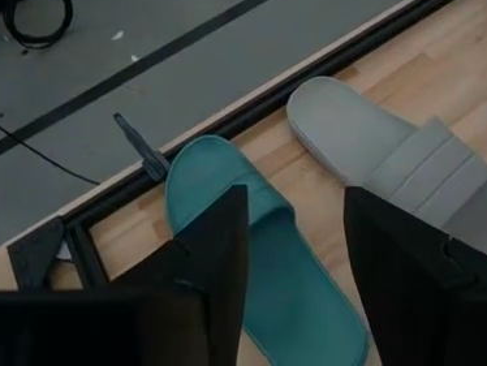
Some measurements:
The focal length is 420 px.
Query: Say whether the grey slide at [410, 163] is less than 0.7 m from the pincer tips.
Result: yes
Query: How far off are the gripper fingertips from the teal slide at [304, 326]? Answer in a sentence.
Result: It's 0.277 m.
